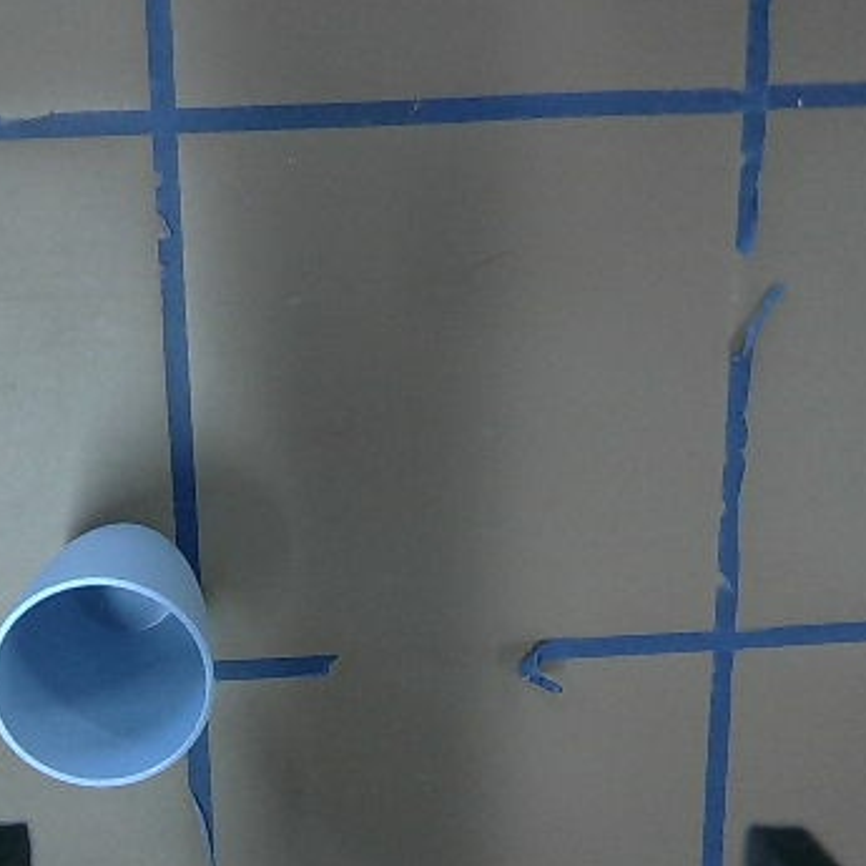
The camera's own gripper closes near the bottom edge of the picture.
[request] Figure out whether the cup near (x=99, y=668) lies left or right of the hand.
[reply] left
